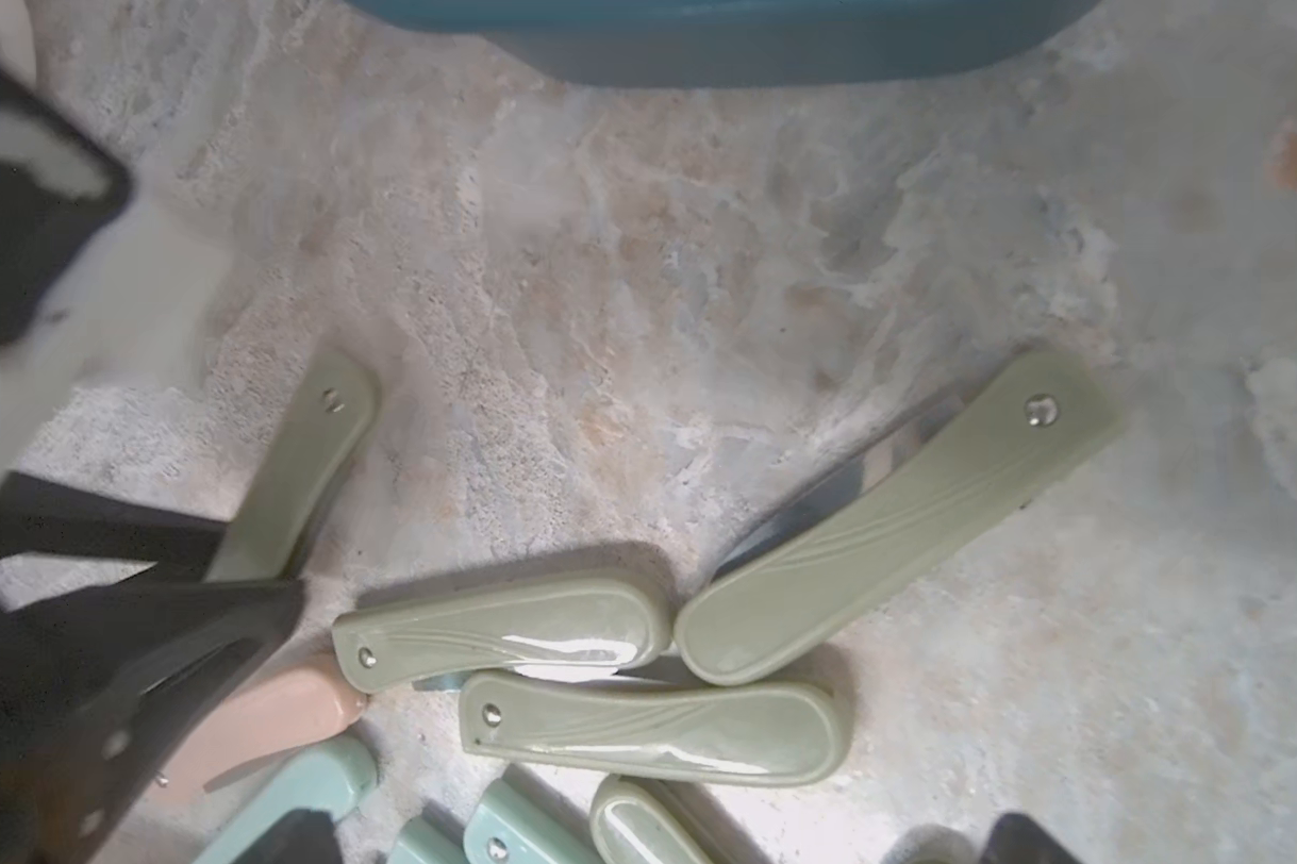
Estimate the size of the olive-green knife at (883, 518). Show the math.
Real size ≈ 10.3 cm
Edges: (684, 658), (1089, 375)
Size in pixels = √((1089 − 684)² + (658 − 375)²) = 494 px
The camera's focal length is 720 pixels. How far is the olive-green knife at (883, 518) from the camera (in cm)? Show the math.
Depth = focal length × real size / size in pixels = 720 × 10.3 / 494 = 15.0 cm
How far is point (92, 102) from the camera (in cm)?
23.5
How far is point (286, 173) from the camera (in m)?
0.209
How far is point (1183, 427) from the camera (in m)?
0.137
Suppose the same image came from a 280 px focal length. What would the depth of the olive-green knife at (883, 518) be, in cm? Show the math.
Depth = focal length × real size / size in pixels = 280 × 10.3 / 494 = 5.8 cm
